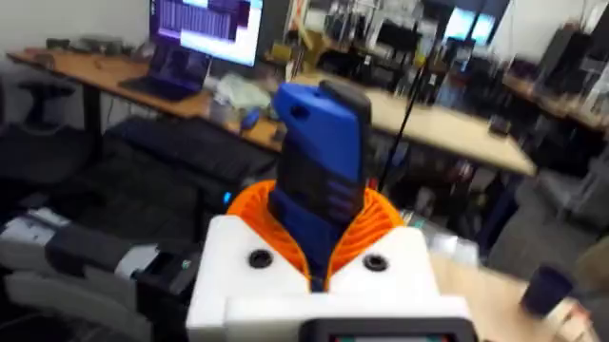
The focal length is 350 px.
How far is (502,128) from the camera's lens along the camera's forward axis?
2.49 meters

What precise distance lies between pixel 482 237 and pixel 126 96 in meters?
2.02

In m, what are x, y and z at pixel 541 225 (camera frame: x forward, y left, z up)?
(2.957, -1.985, -0.509)

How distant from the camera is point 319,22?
4.16 m

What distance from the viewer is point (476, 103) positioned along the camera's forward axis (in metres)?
5.02

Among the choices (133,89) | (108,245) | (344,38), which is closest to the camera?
(108,245)

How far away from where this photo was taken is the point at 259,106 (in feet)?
5.63

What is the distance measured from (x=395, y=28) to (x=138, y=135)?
349.7 centimetres

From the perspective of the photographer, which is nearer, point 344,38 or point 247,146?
point 247,146

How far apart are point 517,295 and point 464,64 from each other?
5.07 m

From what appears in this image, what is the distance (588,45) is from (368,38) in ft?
9.06

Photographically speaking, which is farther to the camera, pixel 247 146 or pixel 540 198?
pixel 540 198

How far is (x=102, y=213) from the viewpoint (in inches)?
80.64

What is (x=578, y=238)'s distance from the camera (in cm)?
288.5

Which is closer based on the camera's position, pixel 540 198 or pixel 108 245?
pixel 108 245

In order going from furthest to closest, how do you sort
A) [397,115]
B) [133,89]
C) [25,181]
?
[397,115] → [133,89] → [25,181]

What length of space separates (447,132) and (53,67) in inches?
86.69

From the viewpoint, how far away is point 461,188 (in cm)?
242.1

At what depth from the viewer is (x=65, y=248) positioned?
1.327ft

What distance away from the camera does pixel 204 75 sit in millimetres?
1785

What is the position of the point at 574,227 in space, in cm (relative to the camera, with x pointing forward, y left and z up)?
(305.6, -233.7, -54.3)

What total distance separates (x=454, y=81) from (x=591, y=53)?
1.62 m

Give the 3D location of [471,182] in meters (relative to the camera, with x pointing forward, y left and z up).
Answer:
(2.465, -1.154, -0.119)
